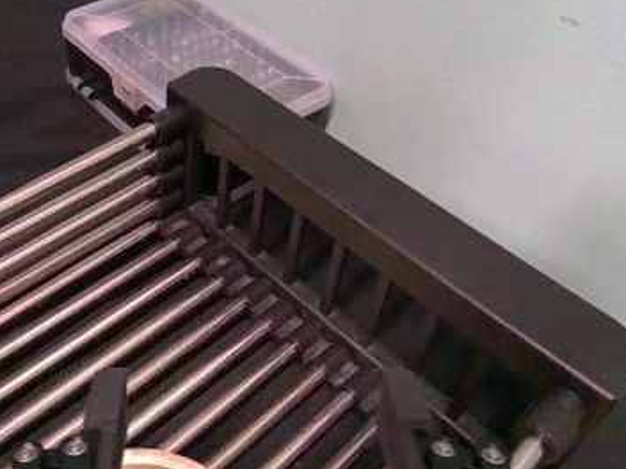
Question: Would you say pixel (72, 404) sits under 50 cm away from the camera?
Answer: yes

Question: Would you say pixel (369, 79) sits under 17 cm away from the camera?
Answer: no

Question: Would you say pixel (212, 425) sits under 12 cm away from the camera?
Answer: no

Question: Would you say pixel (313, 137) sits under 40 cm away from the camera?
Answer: yes

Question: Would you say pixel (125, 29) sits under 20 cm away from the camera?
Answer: no

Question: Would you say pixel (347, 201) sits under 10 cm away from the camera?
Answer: no

